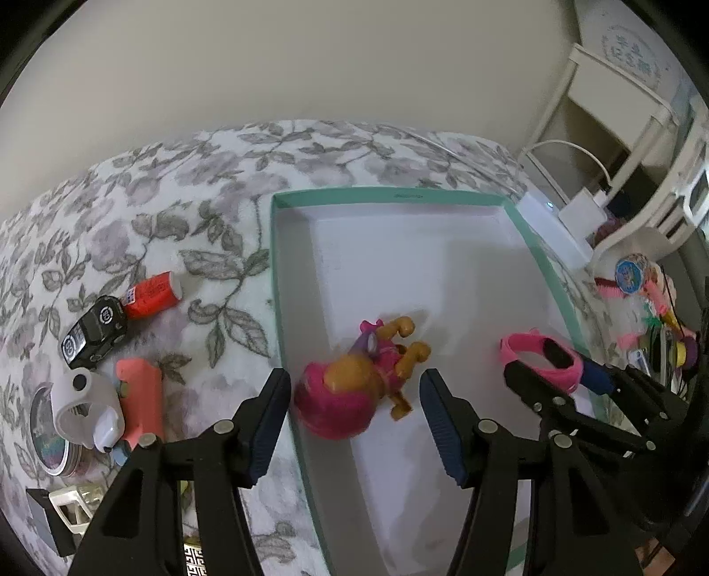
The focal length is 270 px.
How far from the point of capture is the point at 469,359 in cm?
17.7

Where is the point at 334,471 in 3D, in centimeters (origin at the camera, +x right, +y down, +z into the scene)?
(-1.1, 9.5, 13.4)

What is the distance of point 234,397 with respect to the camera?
0.148 meters

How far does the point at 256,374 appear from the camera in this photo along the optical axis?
0.514 ft

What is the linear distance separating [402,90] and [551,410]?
41.6 cm

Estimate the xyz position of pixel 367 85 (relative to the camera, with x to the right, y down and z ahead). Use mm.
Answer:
(19, -306, 290)

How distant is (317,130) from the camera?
0.294 m

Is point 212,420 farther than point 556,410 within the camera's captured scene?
Yes

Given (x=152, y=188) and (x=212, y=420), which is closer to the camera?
(x=212, y=420)

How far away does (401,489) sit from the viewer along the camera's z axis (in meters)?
0.132

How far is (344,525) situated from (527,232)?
0.281 metres

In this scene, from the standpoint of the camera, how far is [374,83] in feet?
0.943

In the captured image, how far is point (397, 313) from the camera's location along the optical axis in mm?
186

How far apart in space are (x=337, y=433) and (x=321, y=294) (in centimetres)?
9.7

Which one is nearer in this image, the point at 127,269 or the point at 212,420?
the point at 212,420

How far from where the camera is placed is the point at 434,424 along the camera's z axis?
92mm

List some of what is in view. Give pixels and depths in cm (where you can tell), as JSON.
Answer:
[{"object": "shallow box", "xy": [390, 195], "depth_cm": 21.4}, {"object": "red cylinder", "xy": [153, 295], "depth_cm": 15.1}, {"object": "black toy car", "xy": [93, 332]}]

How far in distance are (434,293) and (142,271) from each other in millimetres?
237
